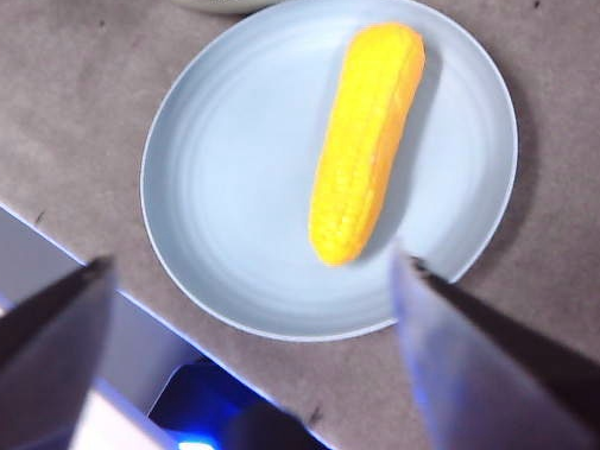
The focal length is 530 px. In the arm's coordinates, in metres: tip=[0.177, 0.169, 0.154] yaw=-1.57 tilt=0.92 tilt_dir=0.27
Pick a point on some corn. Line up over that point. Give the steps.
Corn: at (383, 67)
Going straight down, the gripper lands at: (352, 359)
Error right in the picture ~ 0.033 m
Error up in the picture ~ 0.131 m
Picture right, in the arm's axes = (cos(yaw), sin(yaw)) = (cos(-1.57), sin(-1.57)) = (0.001, -1.000)
Picture up, in the arm's axes = (-sin(yaw), cos(yaw)) = (1.000, 0.001)
Move = error right * picture right + error up * picture up = 0.033 * (0.001, -1.000) + 0.131 * (1.000, 0.001) = (0.131, -0.033) m
Goal = tip + move = (0.177, 0.169) + (0.131, -0.033) = (0.308, 0.136) m
Distance to move = sqrt(0.131**2 + (-0.033)**2) = 0.135 m
Lined up before the move (within 0.02 m)? 0.135 >= 0.02, so no
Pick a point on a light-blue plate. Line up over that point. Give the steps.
Light-blue plate: at (235, 140)
Going straight down, the gripper lands at: (352, 359)
Error right in the picture ~ -0.060 m
Error up in the picture ~ 0.126 m
Picture right, in the arm's axes = (cos(yaw), sin(yaw)) = (cos(-1.57), sin(-1.57)) = (0.001, -1.000)
Picture up, in the arm's axes = (-sin(yaw), cos(yaw)) = (1.000, 0.001)
Move = error right * picture right + error up * picture up = -0.060 * (0.001, -1.000) + 0.126 * (1.000, 0.001) = (0.126, 0.060) m
Goal = tip + move = (0.177, 0.169) + (0.126, 0.060) = (0.303, 0.229) m
Distance to move = sqrt(0.126**2 + 0.060**2) = 0.140 m
Lined up before the move (within 0.02 m)? 0.140 >= 0.02, so no
